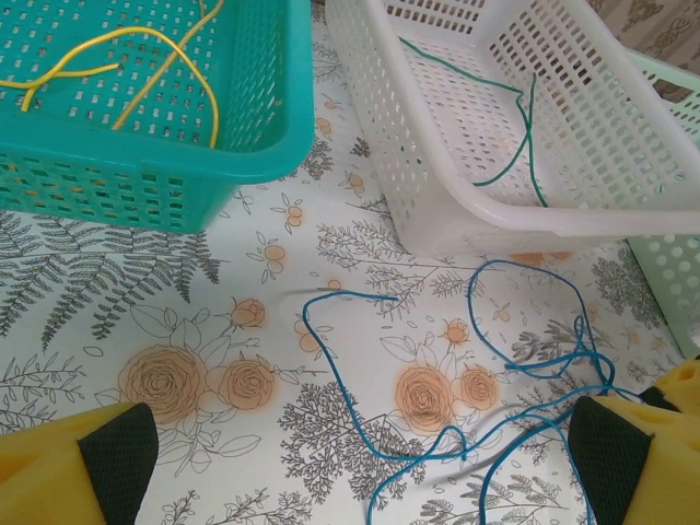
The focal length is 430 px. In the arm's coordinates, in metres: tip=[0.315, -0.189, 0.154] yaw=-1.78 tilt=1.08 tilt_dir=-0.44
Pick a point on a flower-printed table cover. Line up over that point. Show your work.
Flower-printed table cover: at (183, 325)
Where the gripper would land: (248, 484)
Gap right in the image: about -0.044 m
Gap up in the image: about 0.073 m
Image right, in the arm's axes = (cos(yaw), sin(yaw)) = (cos(-1.78), sin(-1.78)) = (-0.208, -0.978)
Image up, in the arm's axes = (-sin(yaw), cos(yaw)) = (0.978, -0.208)
Move = gap right * image right + gap up * image up = -0.044 * (-0.208, -0.978) + 0.073 * (0.978, -0.208) = (0.081, 0.028) m
New position = tip + move = (0.315, -0.189) + (0.081, 0.028) = (0.396, -0.161) m
Distance to move = sqrt(0.081^2 + 0.028^2) = 0.086 m
Lined up already (within 0.02 m)? 0.086 >= 0.02, so no
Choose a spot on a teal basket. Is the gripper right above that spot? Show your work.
Teal basket: at (156, 159)
Where the gripper would land: (248, 484)
Gap right in the image: about -0.062 m
Gap up in the image: about 0.087 m
Image right, in the arm's axes = (cos(yaw), sin(yaw)) = (cos(-1.78), sin(-1.78)) = (-0.208, -0.978)
Image up, in the arm's axes = (-sin(yaw), cos(yaw)) = (0.978, -0.208)
Move = gap right * image right + gap up * image up = -0.062 * (-0.208, -0.978) + 0.087 * (0.978, -0.208) = (0.098, 0.043) m
New position = tip + move = (0.315, -0.189) + (0.098, 0.043) = (0.413, -0.146) m
Distance to move = sqrt(0.098^2 + 0.043^2) = 0.107 m
Lined up (within 0.02 m)? 0.107 >= 0.02, so no
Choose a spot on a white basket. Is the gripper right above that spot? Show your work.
White basket: at (616, 164)
Where the gripper would land: (248, 484)
Gap right in the image: about 0.274 m
Gap up in the image: about 0.249 m
Image right, in the arm's axes = (cos(yaw), sin(yaw)) = (cos(-1.78), sin(-1.78)) = (-0.208, -0.978)
Image up, in the arm's axes = (-sin(yaw), cos(yaw)) = (0.978, -0.208)
Move = gap right * image right + gap up * image up = 0.274 * (-0.208, -0.978) + 0.249 * (0.978, -0.208) = (0.187, -0.320) m
New position = tip + move = (0.315, -0.189) + (0.187, -0.320) = (0.502, -0.509) m
Distance to move = sqrt(0.187^2 + (-0.320)^2) = 0.371 m
Lined up (within 0.02 m)? 0.371 >= 0.02, so no
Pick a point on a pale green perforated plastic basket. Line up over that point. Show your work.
Pale green perforated plastic basket: at (669, 259)
Where the gripper would land: (248, 484)
Gap right in the image: about 0.345 m
Gap up in the image: about 0.185 m
Image right, in the arm's axes = (cos(yaw), sin(yaw)) = (cos(-1.78), sin(-1.78)) = (-0.208, -0.978)
Image up, in the arm's axes = (-sin(yaw), cos(yaw)) = (0.978, -0.208)
Move = gap right * image right + gap up * image up = 0.345 * (-0.208, -0.978) + 0.185 * (0.978, -0.208) = (0.109, -0.376) m
New position = tip + move = (0.315, -0.189) + (0.109, -0.376) = (0.424, -0.565) m
Distance to move = sqrt(0.109^2 + (-0.376)^2) = 0.391 m
Lined up already (within 0.02 m)? 0.391 >= 0.02, so no
